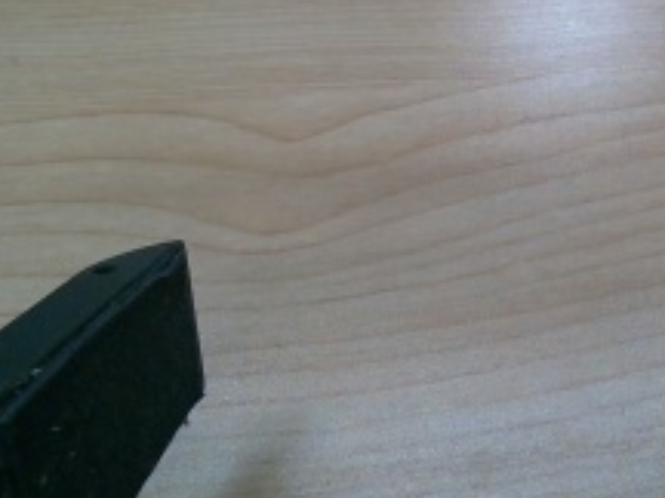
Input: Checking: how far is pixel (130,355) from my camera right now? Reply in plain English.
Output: Along the camera's viewing axis, pixel (130,355) is 80 mm out.
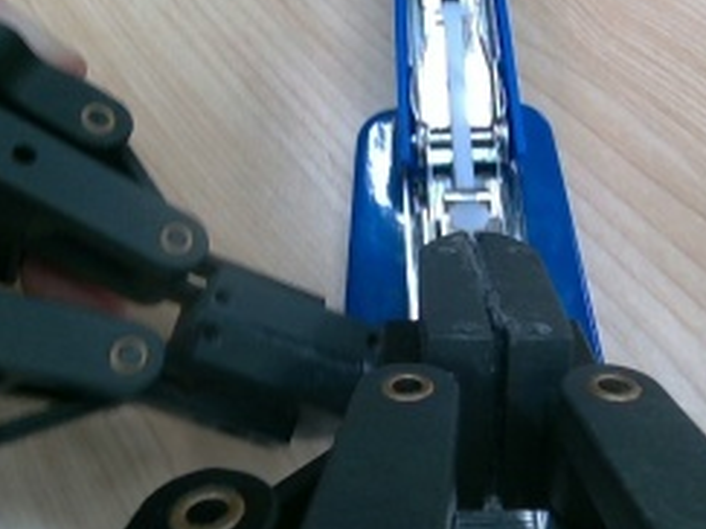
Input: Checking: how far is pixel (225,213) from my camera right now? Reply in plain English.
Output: Along the camera's viewing axis, pixel (225,213) is 163 mm out.
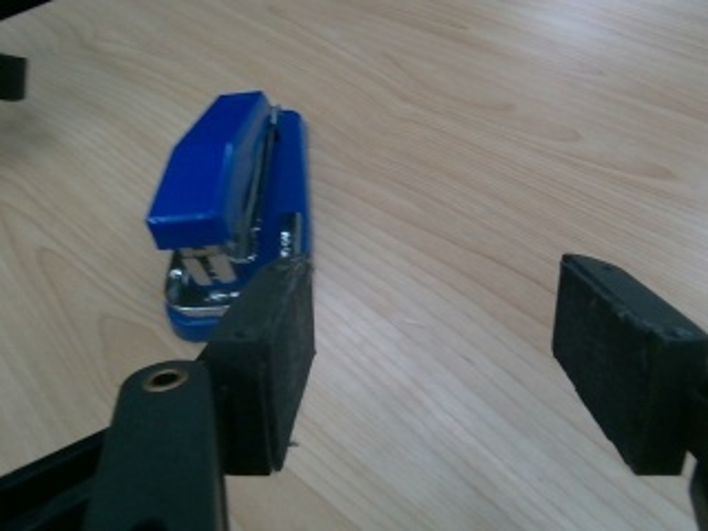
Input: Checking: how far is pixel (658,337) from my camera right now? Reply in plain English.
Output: Along the camera's viewing axis, pixel (658,337) is 66 mm out.
